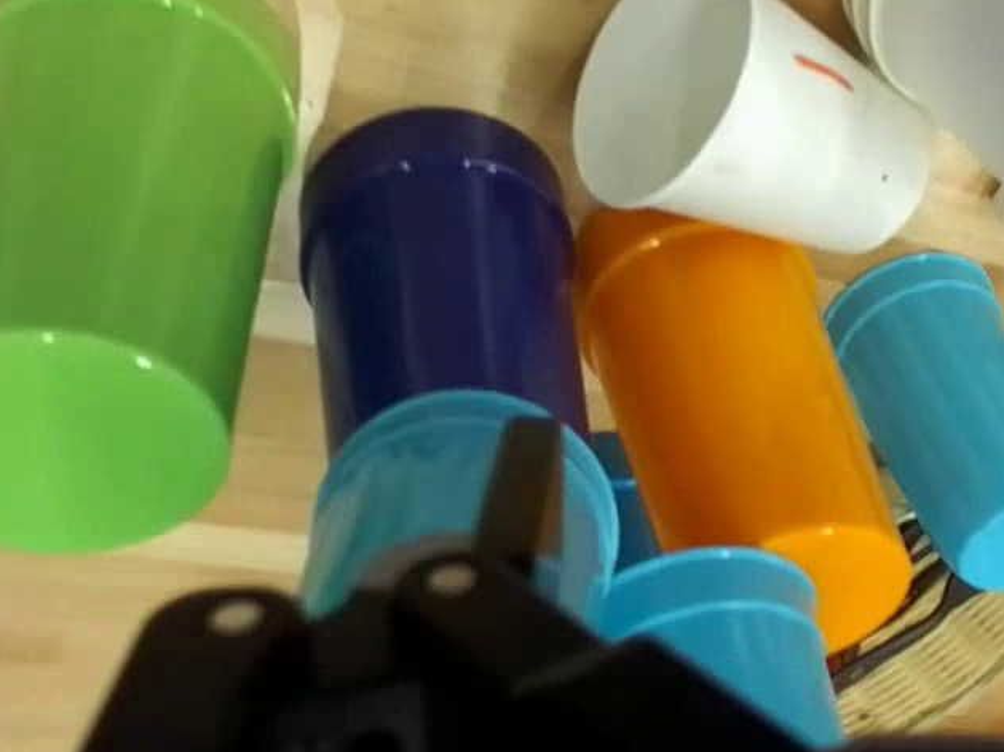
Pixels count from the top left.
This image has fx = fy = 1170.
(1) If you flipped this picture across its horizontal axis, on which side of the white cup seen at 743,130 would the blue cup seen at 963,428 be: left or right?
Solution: right
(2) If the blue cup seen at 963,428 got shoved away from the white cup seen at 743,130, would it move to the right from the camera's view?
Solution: yes
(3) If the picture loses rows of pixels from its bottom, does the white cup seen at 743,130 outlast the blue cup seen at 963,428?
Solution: yes
